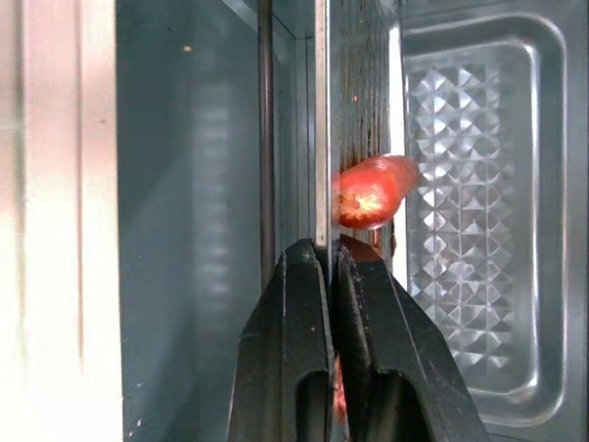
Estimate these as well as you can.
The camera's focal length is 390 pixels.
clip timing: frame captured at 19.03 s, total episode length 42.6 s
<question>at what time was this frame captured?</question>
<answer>The frame was captured at 19.03 s.</answer>
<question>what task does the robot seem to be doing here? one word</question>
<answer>Grasping</answer>
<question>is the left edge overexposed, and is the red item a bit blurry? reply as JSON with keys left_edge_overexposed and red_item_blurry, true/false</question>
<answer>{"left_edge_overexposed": true, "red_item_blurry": true}</answer>
<question>From where this photo was taken, how far away is the spot near 321,129?</question>
<answer>8.6 centimeters</answer>
<question>the surface at 279,321 vs the surface at 540,290, which is further away</question>
<answer>The surface at 540,290</answer>
<question>i need the depth for the surface at 487,268</question>
<answer>26.8 centimeters</answer>
<question>For the surface at 399,307 and the surface at 469,90, whose distance to the camera is larger?</question>
<answer>The surface at 469,90</answer>
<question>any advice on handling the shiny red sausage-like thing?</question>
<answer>Use light, even pressure, since it looks soft and slick and could split or slip.</answer>
